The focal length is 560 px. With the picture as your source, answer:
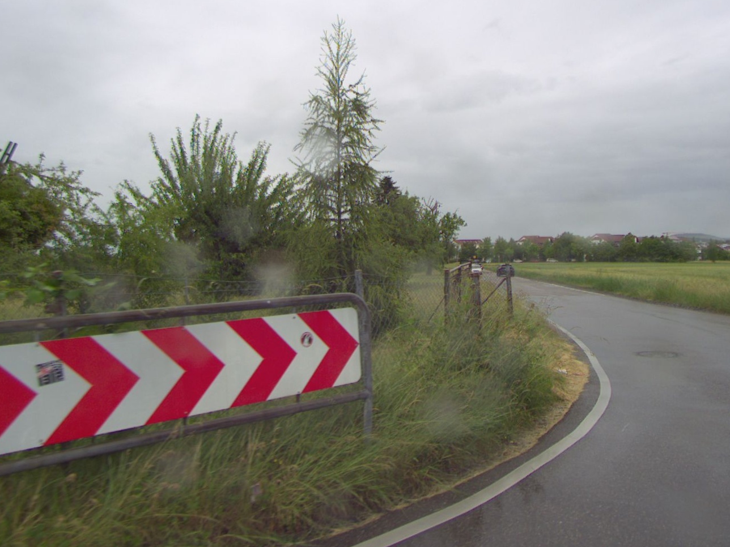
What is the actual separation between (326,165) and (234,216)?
338 inches

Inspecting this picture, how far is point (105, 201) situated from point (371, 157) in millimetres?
7000

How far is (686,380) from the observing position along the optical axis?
7.30 metres

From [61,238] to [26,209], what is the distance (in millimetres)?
1114

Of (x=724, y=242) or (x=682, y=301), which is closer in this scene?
(x=724, y=242)

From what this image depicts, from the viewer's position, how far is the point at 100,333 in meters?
2.98

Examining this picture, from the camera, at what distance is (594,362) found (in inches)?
351

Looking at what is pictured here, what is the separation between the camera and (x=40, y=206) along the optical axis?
11.4 meters

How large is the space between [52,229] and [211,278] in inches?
280

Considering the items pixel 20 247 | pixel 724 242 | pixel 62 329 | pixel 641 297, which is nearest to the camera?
pixel 62 329

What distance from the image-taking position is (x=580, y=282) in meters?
33.3

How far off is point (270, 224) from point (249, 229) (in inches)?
56.7

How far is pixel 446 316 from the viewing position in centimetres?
573

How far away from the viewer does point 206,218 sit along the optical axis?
1825 cm

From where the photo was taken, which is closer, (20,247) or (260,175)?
(20,247)

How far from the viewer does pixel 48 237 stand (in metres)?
11.8

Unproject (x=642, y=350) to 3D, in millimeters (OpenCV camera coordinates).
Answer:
(4683, 1247, 9816)

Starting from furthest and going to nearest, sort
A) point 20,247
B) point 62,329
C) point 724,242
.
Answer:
1. point 724,242
2. point 20,247
3. point 62,329

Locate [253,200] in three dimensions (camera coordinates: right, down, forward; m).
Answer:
(-3.69, -2.32, 18.13)

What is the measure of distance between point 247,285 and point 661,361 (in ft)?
81.6

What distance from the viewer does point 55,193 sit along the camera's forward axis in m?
12.1

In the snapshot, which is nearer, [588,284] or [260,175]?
[260,175]

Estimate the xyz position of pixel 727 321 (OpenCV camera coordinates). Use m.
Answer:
(10.19, 1.28, 16.45)
